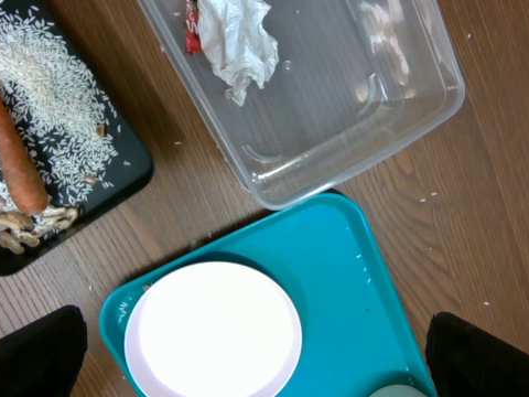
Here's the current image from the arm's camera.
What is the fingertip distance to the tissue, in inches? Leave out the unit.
10.2

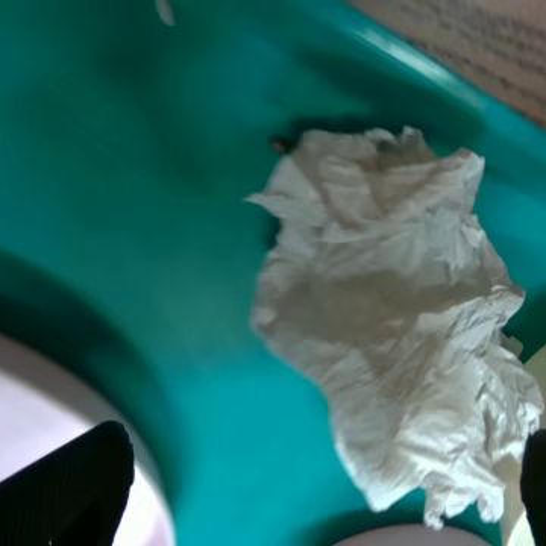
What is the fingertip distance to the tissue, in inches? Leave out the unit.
1.4

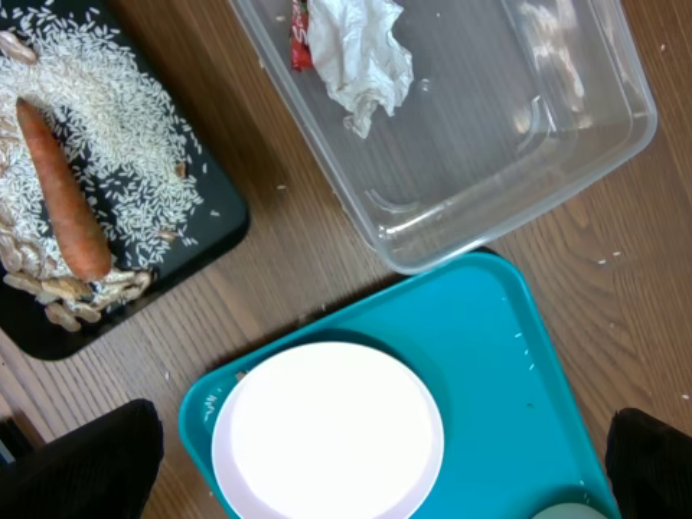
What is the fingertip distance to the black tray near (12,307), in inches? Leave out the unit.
13.5

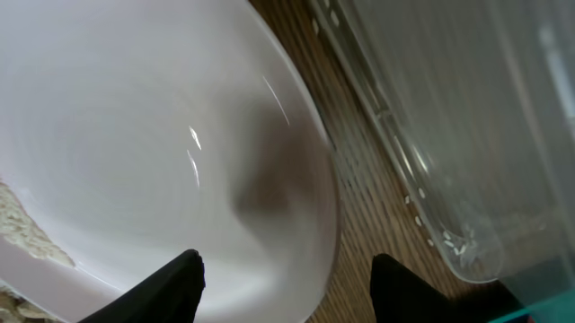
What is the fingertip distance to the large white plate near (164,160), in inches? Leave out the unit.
3.6

